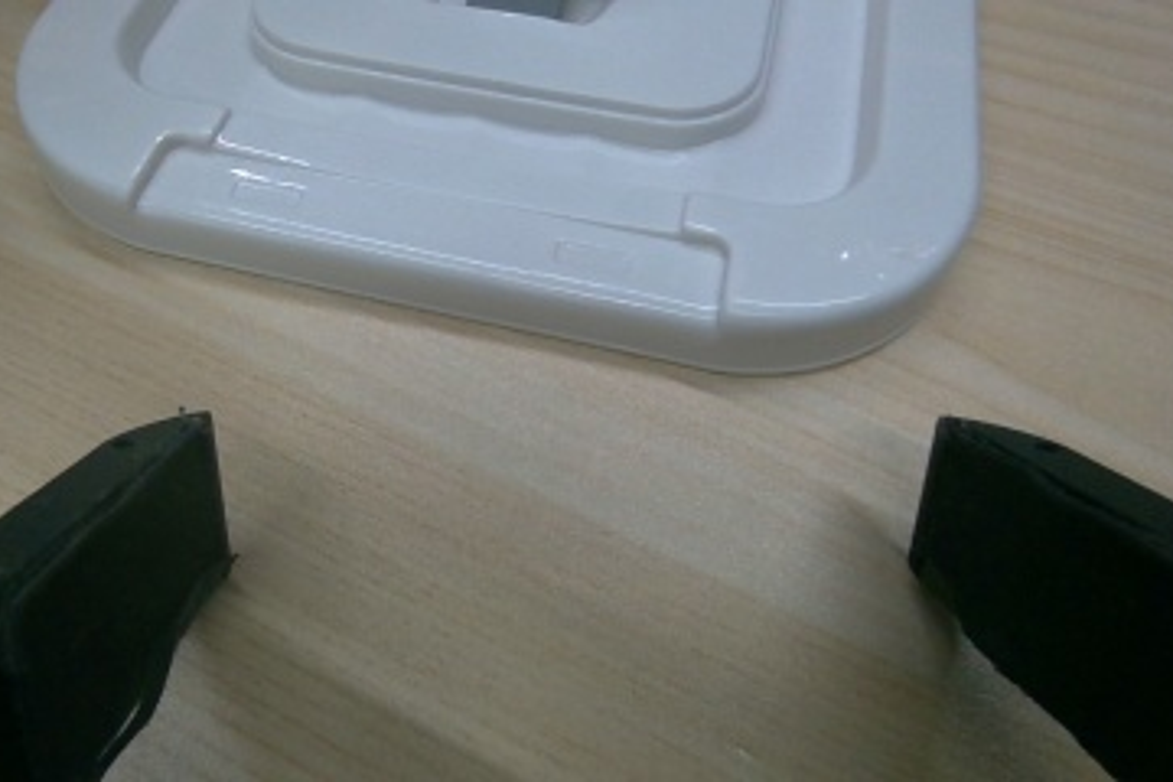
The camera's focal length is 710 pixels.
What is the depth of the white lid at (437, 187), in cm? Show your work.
Physical size ≈ 15.0 cm
Endpoints: (57, 187), (979, 187)
Size in the image = 979 − 57 = 922 px
Depth = focal length × physical size / size in the image = 710 × 15.0 / 922 = 11.6 cm
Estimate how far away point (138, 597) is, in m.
0.07
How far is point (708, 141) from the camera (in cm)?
12.3
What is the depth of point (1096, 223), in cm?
12.4
